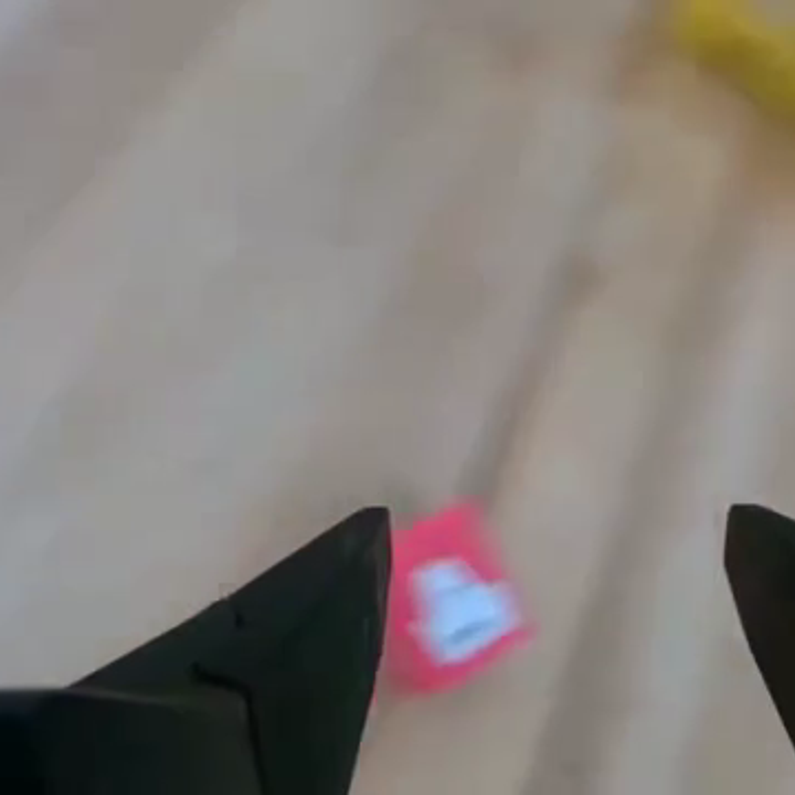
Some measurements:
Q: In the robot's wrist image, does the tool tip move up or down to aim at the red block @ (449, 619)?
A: In the picture, down.
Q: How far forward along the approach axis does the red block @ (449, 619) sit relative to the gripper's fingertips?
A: 4.6 centimeters in the pointing direction.
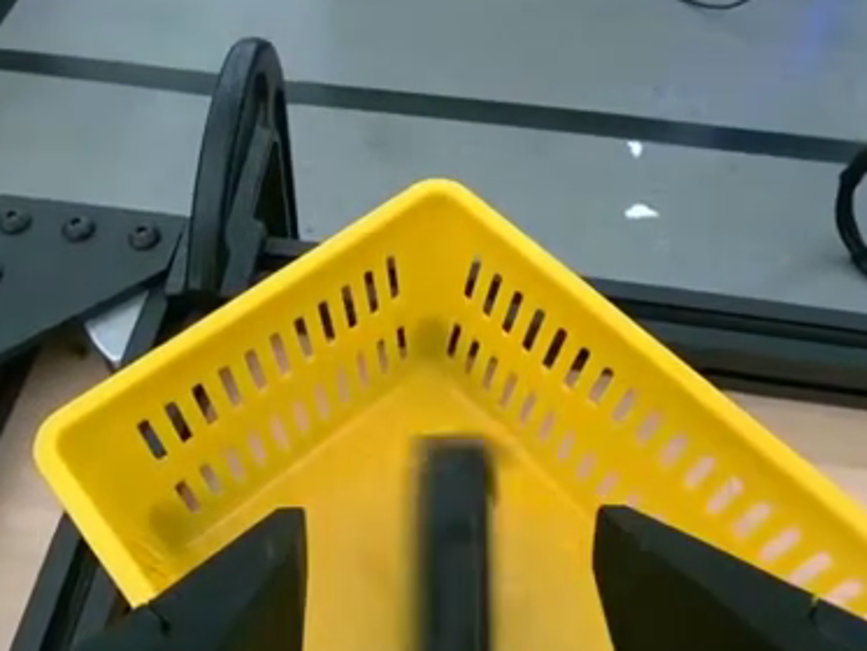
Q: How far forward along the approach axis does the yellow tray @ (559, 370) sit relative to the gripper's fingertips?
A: 7.5 centimeters in the pointing direction.
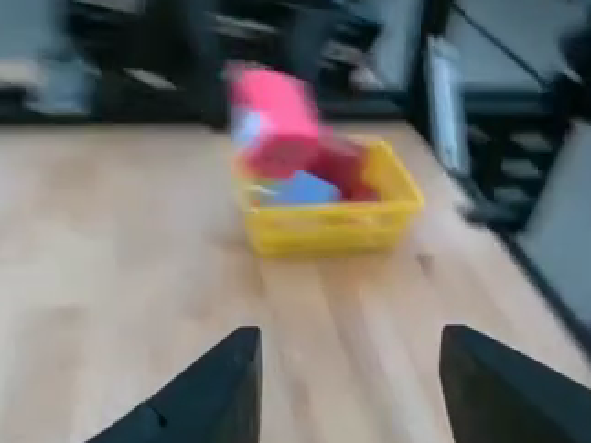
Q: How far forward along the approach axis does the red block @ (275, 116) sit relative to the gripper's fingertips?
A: 18.6 centimeters in the pointing direction.
